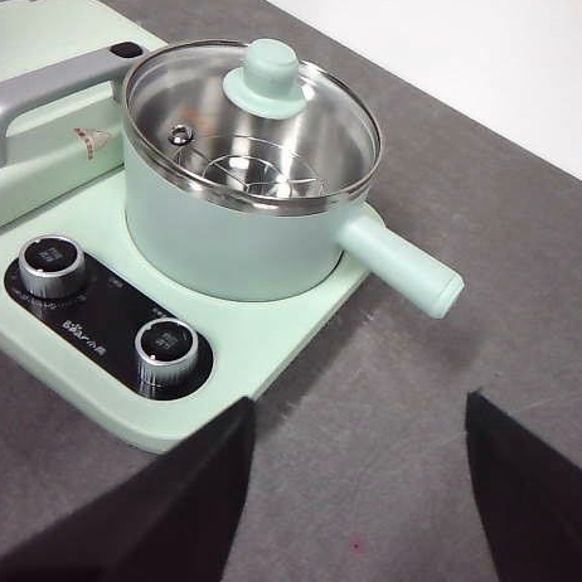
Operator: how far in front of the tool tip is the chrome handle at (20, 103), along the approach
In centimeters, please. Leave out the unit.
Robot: 23.8
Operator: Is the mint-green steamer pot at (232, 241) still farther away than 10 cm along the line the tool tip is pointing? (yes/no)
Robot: Yes
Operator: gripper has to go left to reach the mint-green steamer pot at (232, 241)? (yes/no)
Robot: Yes
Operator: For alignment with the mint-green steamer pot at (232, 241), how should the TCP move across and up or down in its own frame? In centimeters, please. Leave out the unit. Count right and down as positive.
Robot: [-7.3, 2.6]
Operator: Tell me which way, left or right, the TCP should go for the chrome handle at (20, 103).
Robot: left
